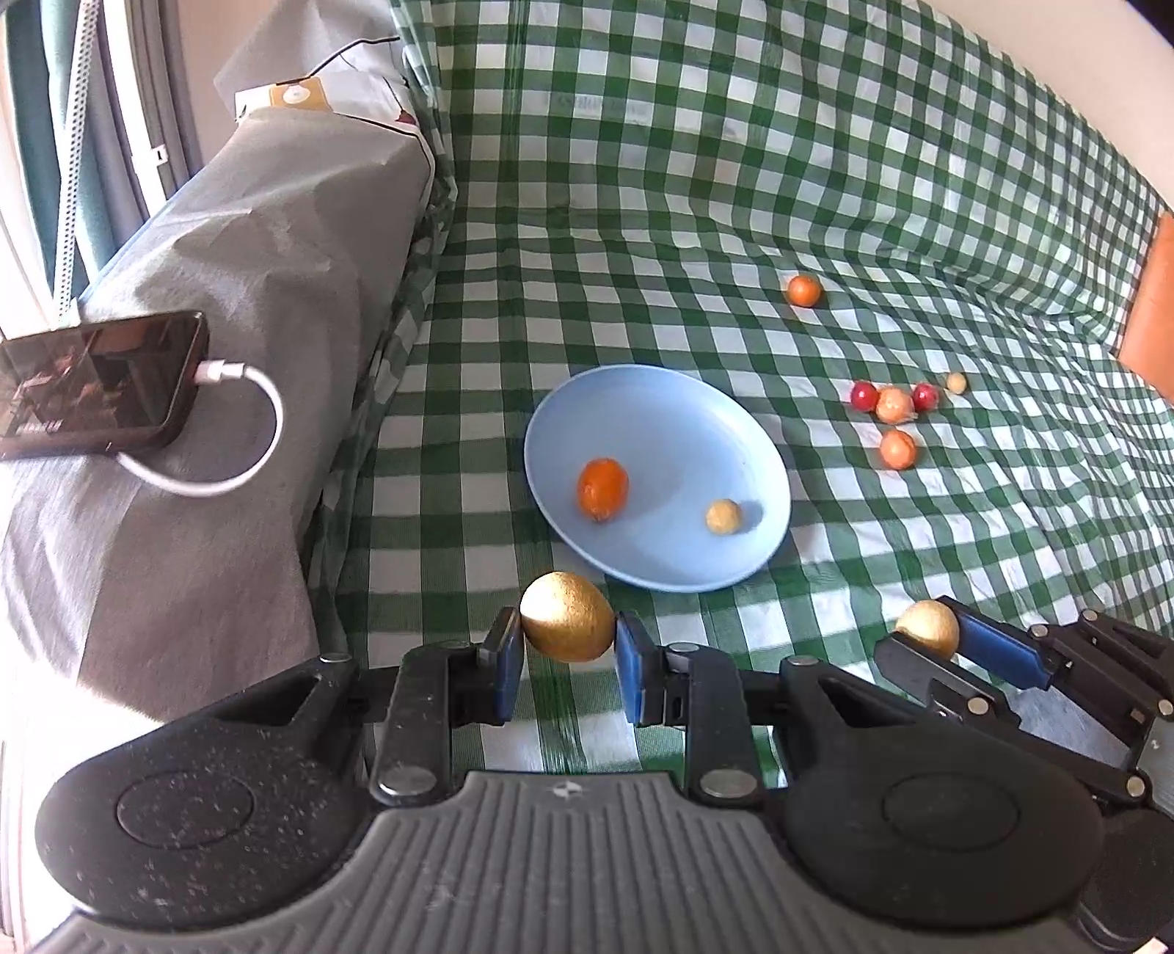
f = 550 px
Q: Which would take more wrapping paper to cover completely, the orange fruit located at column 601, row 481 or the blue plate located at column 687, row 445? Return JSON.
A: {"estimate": "the blue plate"}
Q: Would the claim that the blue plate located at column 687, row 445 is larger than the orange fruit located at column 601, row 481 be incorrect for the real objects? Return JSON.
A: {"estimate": "no"}
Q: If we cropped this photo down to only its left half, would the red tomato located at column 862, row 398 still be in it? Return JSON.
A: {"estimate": "no"}
